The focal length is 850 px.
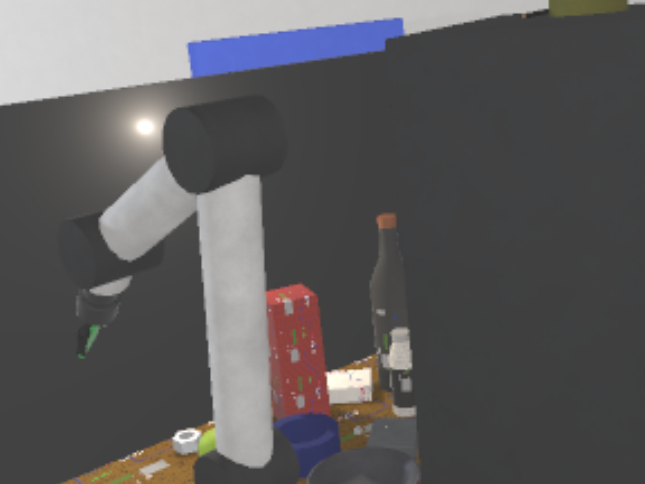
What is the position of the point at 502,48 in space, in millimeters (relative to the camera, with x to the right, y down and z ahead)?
(187, -201, 879)

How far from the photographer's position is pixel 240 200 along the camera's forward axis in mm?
896

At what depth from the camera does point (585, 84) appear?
85.1 centimetres

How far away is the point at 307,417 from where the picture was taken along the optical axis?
4.198 ft

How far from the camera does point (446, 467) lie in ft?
3.472

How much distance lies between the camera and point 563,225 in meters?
0.903

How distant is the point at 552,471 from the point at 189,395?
815 mm

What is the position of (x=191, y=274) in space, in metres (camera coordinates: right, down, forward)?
(-0.242, 0.061, 1.579)

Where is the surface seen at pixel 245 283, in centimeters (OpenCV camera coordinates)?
(-8.4, 4.6, 92.9)

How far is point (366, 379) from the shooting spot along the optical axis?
4.697ft

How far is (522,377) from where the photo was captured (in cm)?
97.6

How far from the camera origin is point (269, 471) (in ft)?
3.352

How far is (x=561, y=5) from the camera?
107.6 cm
